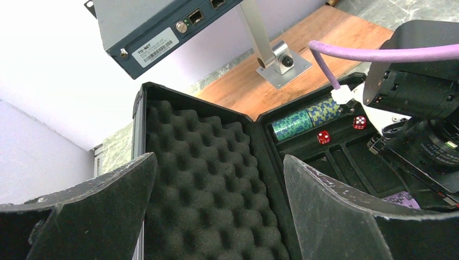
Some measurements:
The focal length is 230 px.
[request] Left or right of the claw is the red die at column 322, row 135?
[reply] Right
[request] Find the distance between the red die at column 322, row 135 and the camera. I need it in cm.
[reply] 41 centimetres
